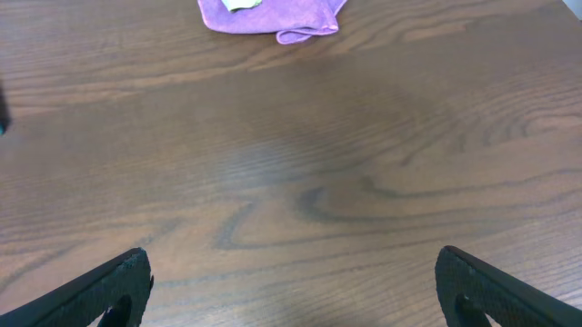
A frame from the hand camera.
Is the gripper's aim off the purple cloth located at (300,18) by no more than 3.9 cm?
no
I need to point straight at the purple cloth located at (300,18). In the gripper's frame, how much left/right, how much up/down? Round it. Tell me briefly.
Move the gripper 1 cm right and 8 cm up.
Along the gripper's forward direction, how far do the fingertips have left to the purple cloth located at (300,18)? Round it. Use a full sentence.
Only counting the approach direction, the purple cloth located at (300,18) is forward of the fingertip plane by 35 cm.
